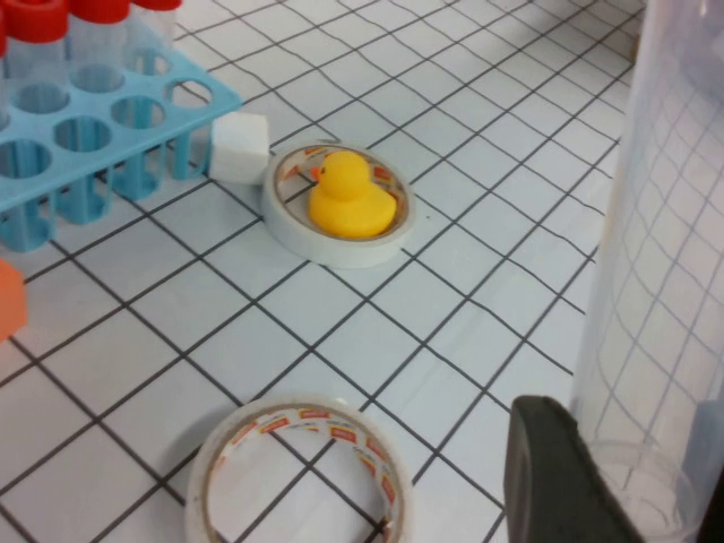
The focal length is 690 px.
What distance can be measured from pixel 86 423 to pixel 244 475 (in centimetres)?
7.2

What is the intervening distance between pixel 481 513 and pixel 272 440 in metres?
0.10

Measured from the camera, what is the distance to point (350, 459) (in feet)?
1.04

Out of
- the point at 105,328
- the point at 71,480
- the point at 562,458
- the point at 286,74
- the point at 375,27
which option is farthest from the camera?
the point at 375,27

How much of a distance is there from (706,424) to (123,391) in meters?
0.27

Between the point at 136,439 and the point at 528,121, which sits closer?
the point at 136,439

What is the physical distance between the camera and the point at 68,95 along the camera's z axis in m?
0.36

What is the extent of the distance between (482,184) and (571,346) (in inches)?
5.75

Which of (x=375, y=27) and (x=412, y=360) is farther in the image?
(x=375, y=27)

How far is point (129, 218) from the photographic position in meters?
0.39

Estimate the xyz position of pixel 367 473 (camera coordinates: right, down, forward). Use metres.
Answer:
(0.001, 0.089, 0.315)

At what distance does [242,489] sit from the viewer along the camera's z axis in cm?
29.6

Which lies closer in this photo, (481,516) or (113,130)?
(481,516)

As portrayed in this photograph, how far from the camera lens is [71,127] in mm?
356

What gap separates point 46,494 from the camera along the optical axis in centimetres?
27.5

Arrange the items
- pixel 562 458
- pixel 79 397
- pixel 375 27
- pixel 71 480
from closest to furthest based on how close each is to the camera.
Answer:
pixel 562 458
pixel 71 480
pixel 79 397
pixel 375 27

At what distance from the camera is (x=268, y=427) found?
31.3 cm

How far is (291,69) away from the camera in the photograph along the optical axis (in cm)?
53.9

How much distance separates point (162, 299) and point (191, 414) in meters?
0.07

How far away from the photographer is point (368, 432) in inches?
12.23

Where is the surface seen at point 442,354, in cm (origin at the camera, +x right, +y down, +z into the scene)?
(4.3, 4.2, 37.7)

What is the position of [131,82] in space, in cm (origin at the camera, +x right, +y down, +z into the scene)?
(-12.9, -10.9, 38.4)

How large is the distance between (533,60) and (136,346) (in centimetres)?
47.9
